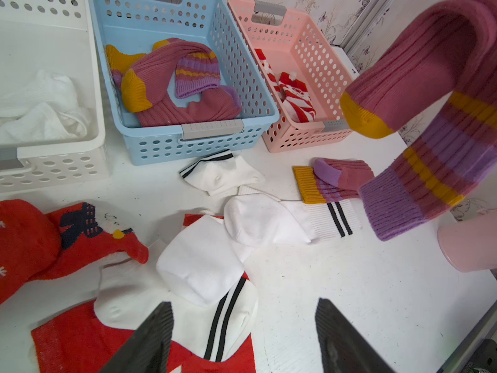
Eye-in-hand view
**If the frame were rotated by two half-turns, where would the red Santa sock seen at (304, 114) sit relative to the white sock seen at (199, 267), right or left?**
right

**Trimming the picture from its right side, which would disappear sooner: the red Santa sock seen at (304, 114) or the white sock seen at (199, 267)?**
the red Santa sock

